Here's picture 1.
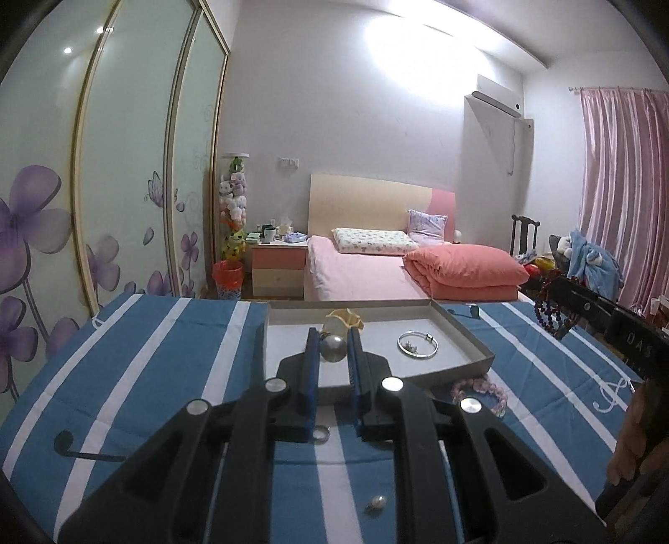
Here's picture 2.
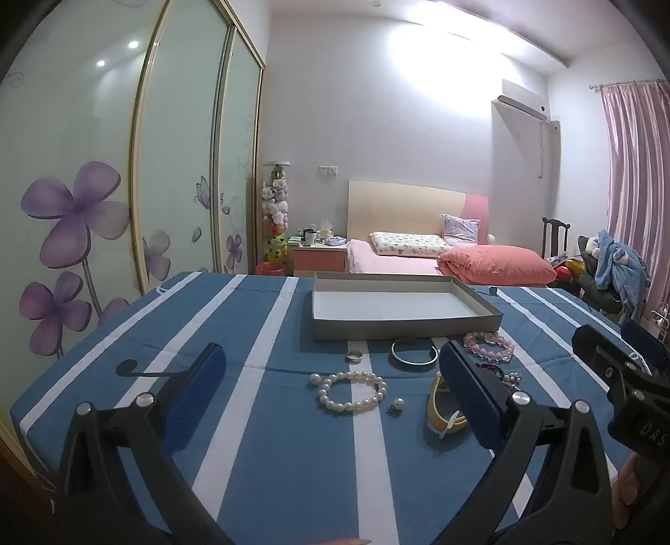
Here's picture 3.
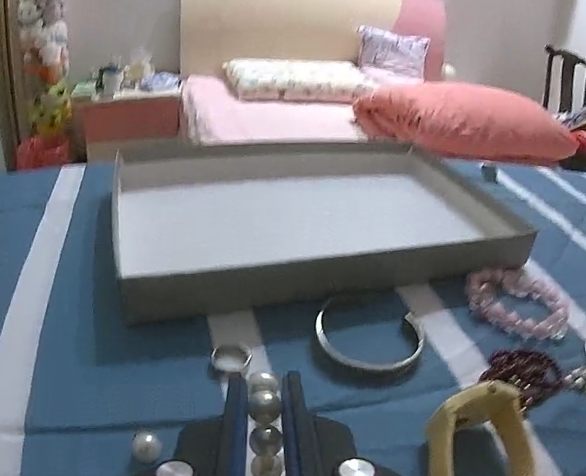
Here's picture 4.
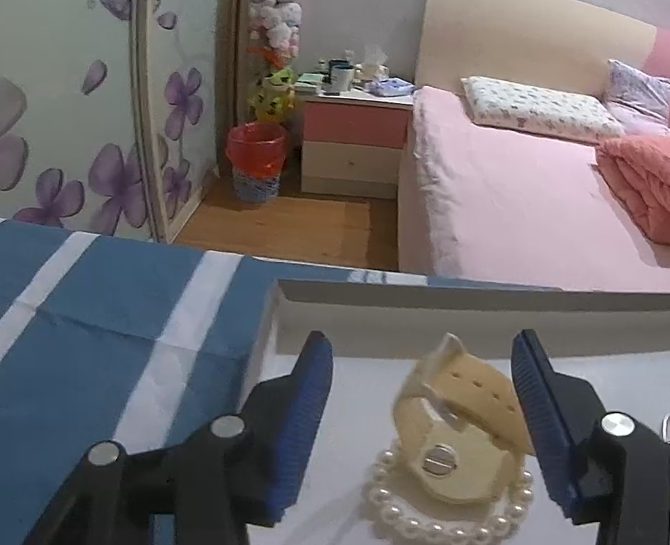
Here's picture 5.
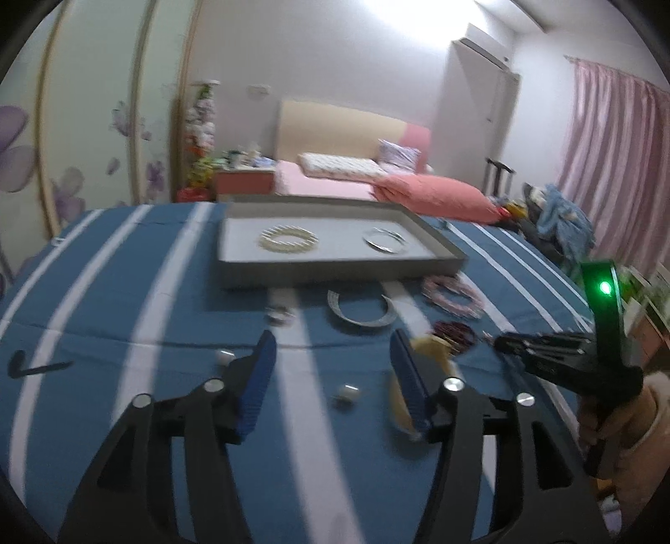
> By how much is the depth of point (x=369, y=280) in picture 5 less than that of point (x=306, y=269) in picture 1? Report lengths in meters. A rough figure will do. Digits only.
1.7
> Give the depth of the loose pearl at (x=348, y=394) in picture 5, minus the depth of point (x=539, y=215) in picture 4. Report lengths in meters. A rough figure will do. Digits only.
-0.8
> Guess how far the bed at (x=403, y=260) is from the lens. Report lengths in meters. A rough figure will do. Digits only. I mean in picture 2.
1.9
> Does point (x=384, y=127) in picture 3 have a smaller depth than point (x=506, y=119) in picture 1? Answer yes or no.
Yes
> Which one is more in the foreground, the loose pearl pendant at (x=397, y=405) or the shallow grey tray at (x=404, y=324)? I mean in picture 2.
loose pearl pendant
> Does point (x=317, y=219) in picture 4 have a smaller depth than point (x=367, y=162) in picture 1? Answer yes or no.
Yes
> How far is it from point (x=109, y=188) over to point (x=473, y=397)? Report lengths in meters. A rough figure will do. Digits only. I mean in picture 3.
0.4
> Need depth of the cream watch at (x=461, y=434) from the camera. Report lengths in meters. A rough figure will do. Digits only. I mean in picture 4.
0.2
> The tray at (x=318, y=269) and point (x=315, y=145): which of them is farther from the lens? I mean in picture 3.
point (x=315, y=145)
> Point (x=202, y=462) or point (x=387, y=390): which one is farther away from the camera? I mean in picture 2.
point (x=387, y=390)
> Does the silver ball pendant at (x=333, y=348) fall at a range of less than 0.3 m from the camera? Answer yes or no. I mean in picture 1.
Yes
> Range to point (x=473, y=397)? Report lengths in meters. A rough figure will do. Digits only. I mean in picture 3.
0.2
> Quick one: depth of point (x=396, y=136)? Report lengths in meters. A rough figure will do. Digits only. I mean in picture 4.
1.7
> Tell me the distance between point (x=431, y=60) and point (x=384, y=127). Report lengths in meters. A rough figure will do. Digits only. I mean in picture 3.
1.1
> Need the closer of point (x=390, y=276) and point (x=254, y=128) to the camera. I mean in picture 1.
point (x=390, y=276)
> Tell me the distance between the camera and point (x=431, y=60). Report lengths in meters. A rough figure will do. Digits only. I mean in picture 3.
2.3
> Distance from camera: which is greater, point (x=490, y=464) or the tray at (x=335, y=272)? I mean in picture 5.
tray at (x=335, y=272)
